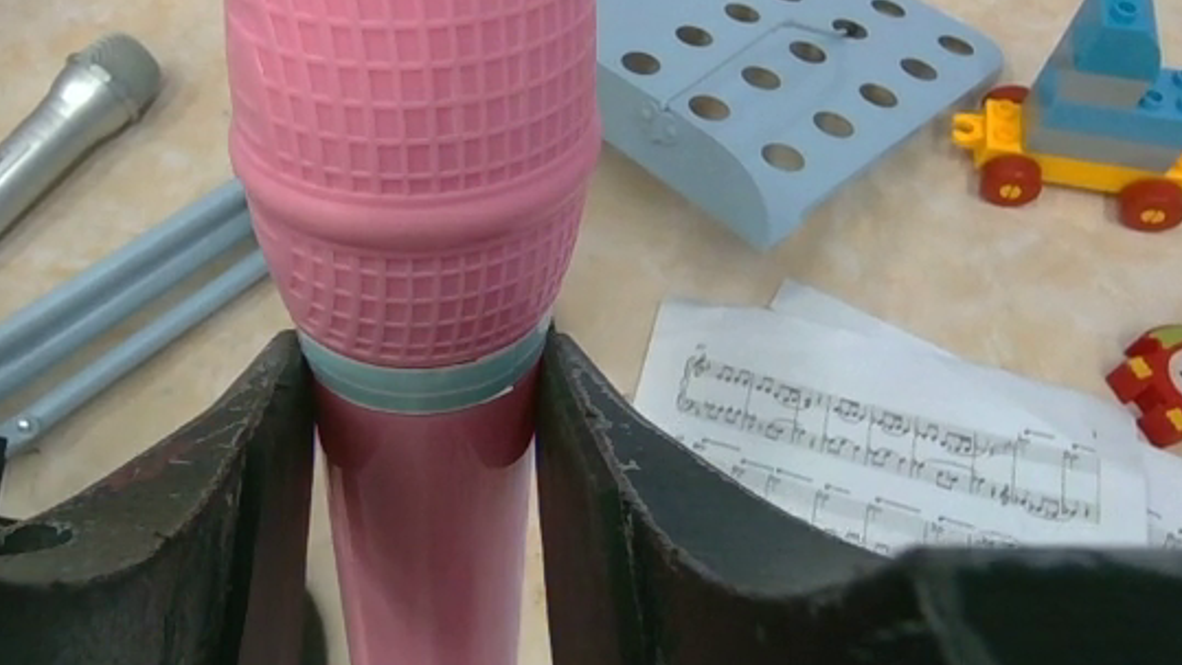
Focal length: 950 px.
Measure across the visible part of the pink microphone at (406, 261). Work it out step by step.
True span ≈ 3.6 cm
Edge pixels: (271, 267), (569, 256)
Apparent span = √((569 - 271)² + (267 - 256)²) = 298 px
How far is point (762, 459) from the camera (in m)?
0.416
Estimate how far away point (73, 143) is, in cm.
52.7
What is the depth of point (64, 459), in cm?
44.6
